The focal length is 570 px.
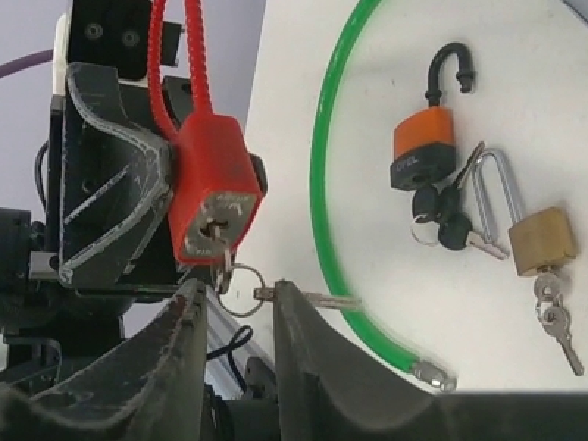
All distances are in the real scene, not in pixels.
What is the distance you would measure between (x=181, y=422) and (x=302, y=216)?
45.4 centimetres

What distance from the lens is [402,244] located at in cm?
40.1

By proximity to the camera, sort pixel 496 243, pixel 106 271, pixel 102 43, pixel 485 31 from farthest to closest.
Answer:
pixel 485 31
pixel 496 243
pixel 102 43
pixel 106 271

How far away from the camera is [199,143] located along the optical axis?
6.03 inches

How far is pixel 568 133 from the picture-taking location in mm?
292

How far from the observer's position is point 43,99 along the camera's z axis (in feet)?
2.159

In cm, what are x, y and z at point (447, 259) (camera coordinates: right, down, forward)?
(9.3, 2.4, 36.0)

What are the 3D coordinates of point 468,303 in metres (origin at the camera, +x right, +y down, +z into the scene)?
(0.101, 0.048, 0.341)

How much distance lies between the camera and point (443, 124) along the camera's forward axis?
0.359 m

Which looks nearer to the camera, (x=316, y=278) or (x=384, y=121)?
(x=384, y=121)

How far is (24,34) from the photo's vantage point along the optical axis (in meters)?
0.634

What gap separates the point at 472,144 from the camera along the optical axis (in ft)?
1.147

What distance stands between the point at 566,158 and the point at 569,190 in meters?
0.016

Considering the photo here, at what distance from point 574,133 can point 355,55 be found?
0.754ft

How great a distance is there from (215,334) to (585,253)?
0.520m

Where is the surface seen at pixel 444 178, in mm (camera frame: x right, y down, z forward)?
(93, -26, 364)

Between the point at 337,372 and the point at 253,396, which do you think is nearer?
the point at 337,372

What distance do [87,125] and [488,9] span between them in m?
0.247

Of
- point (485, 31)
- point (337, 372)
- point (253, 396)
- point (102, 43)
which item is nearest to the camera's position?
point (337, 372)

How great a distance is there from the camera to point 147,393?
0.076 metres

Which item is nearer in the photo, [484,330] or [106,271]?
[106,271]

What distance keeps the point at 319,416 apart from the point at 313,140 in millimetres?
452

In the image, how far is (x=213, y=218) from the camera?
0.153 meters
